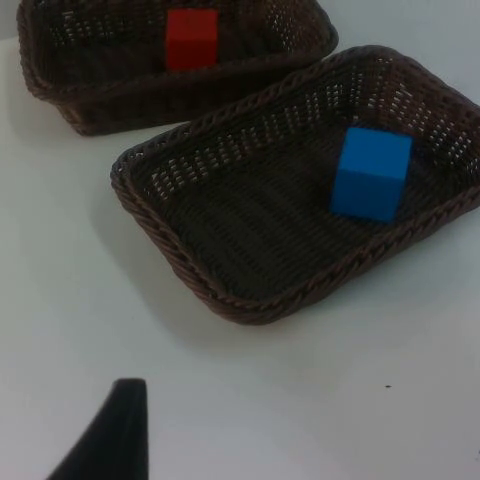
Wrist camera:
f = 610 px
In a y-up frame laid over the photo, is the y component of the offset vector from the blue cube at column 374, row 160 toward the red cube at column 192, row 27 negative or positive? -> positive
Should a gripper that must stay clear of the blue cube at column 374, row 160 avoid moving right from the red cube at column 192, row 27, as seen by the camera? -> yes
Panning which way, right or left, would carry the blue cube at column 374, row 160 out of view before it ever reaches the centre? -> left
